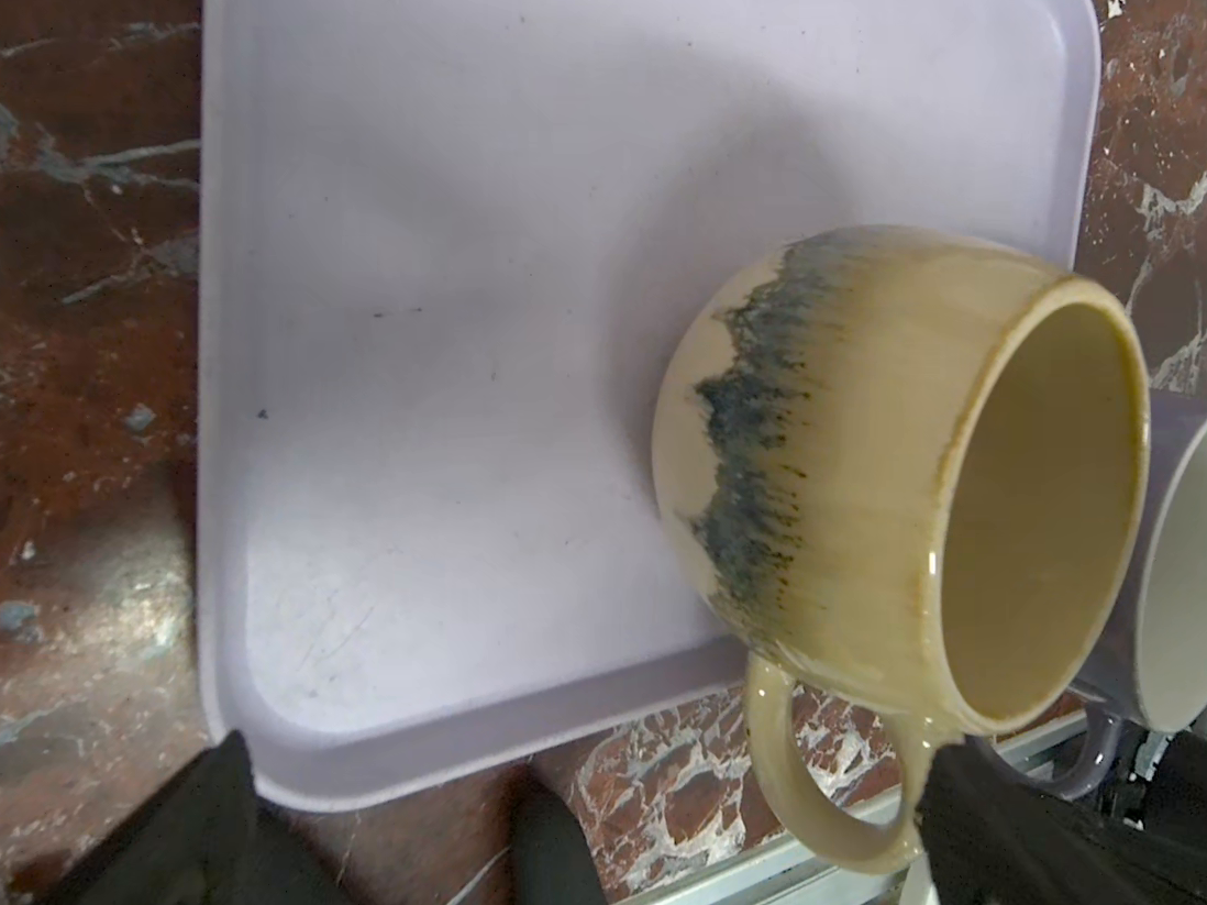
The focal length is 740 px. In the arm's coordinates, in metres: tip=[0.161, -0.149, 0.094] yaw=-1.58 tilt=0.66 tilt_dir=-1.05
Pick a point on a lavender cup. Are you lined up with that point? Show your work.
Lavender cup: at (1202, 553)
Where the gripper would land if lowered vertically: (363, 561)
Error right in the image ≈ 0.238 m
Error up in the image ≈ -0.025 m
Image right, in the arm's axes = (cos(yaw), sin(yaw)) = (cos(-1.58), sin(-1.58)) = (-0.009, -1.000)
Image up, in the arm's axes = (-sin(yaw), cos(yaw)) = (1.000, -0.009)
Move = error right · image right + error up · image up = 0.238 · (-0.009, -1.000) + (-0.025) · (1.000, -0.009) = (-0.027, -0.238) m
New position = tip + move = (0.161, -0.149) + (-0.027, -0.238) = (0.134, -0.387) m
Length of the move = √((-0.027)² + (-0.238)²) = 0.240 m
Lined up (within 0.02 m)? 0.240 ≥ 0.02, so no
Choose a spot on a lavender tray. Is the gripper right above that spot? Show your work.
Lavender tray: at (504, 109)
Where the gripper would land if lowered vertically: (363, 561)
Error right in the image ≈ 0.035 m
Error up in the image ≈ 0.092 m
Image right, in the arm's axes = (cos(yaw), sin(yaw)) = (cos(-1.58), sin(-1.58)) = (-0.009, -1.000)
Image up, in the arm's axes = (-sin(yaw), cos(yaw)) = (1.000, -0.009)
Move = error right · image right + error up · image up = 0.035 · (-0.009, -1.000) + 0.092 · (1.000, -0.009) = (0.092, -0.036) m
New position = tip + move = (0.161, -0.149) + (0.092, -0.036) = (0.253, -0.185) m
Length of the move = √(0.092² + (-0.036)²) = 0.099 m
Lined up (within 0.02 m)? 0.099 ≥ 0.02, so no
